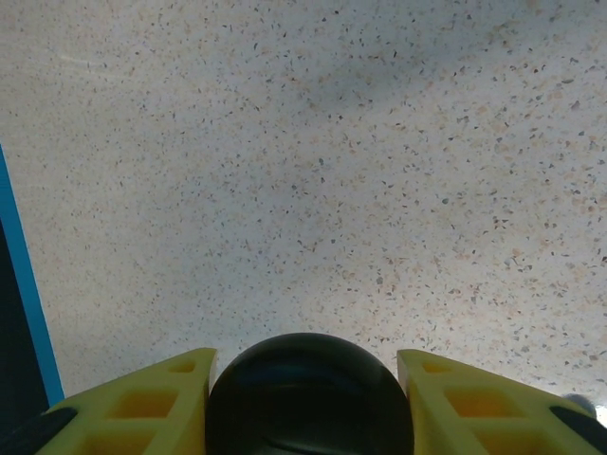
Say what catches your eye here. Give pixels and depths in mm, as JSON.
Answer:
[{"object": "black case", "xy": [308, 398], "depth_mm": 77}]

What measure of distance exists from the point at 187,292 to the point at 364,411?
0.275 metres

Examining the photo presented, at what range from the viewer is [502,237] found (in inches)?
7.62

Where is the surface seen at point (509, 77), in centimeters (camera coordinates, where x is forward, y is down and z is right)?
(18.0, -7.5, 10.0)

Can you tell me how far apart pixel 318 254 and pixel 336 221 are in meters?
0.027

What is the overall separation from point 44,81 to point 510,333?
473mm

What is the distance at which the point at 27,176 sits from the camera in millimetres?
433

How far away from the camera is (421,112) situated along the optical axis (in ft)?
0.667

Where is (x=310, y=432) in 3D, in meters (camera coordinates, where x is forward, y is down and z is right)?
(0.077, 0.042, 0.001)

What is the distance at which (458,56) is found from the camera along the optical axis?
189mm

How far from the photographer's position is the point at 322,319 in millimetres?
259

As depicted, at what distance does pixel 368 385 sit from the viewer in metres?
0.078

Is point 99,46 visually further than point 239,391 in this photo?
Yes

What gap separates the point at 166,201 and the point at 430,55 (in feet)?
0.763

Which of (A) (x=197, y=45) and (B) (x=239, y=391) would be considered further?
(A) (x=197, y=45)

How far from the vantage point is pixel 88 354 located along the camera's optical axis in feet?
1.415

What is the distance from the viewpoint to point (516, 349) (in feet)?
0.653

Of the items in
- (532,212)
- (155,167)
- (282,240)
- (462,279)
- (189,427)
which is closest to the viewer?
(189,427)
